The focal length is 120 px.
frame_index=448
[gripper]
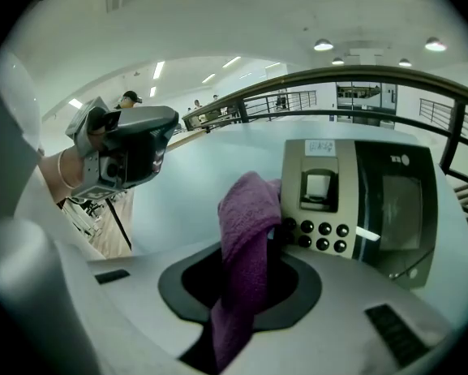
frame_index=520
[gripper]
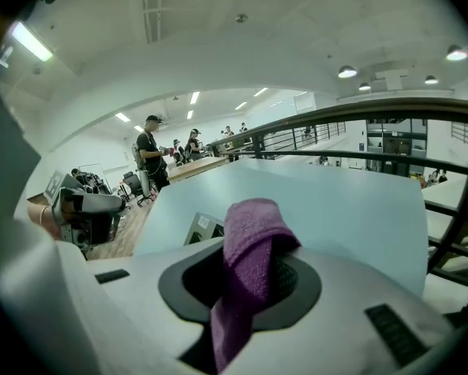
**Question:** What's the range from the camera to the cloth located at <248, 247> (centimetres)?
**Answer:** 7.7 centimetres.

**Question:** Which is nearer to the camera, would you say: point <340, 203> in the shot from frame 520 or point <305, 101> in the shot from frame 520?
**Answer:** Point <340, 203> in the shot from frame 520.

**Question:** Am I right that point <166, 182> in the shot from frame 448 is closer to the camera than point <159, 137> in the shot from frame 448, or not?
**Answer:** Nope.

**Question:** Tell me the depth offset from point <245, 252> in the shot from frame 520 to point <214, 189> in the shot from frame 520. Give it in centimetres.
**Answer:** 54.4 centimetres.

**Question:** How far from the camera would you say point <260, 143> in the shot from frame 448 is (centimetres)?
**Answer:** 42.9 centimetres.

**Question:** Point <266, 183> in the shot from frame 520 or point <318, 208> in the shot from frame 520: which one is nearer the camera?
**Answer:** Point <318, 208> in the shot from frame 520.

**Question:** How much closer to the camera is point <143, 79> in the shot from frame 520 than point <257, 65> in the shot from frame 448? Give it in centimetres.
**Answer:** 235.2 centimetres.

